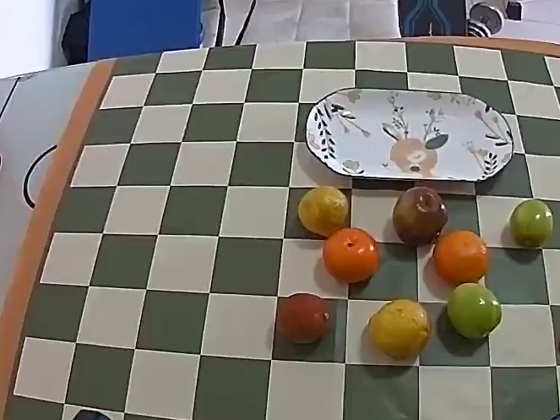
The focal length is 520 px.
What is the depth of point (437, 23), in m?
1.71
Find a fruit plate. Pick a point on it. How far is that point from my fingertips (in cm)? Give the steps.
Where the fingertips would meet: at (326, 396), depth ~ 13.1 cm
Fruit plate: at (364, 132), depth ~ 69.2 cm
Forward = object depth - fingertip depth = 69.2 - 13.1 = 56.1 cm
Right of the fingertips ~ 5.0 cm
Down from the fingertips ~ -21.1 cm
Straight-line distance = sqrt(forward**2 + right**2 + down**2) = sqrt(56.1**2 + 5.0**2 + (-21.1)**2) = 60.1 cm
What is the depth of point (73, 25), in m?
1.20
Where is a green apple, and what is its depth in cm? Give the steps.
Pixel: (472, 308)
Edges: (453, 290), (491, 329)
Apparent size = sqrt((491 - 453)**2 + (329 - 290)**2) = 54 px
Real size ~ 5.9 cm
Distance = focal length * real size / apparent size = 520 * 5.9 / 54 = 56.8 cm
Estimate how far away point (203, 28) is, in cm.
119.0
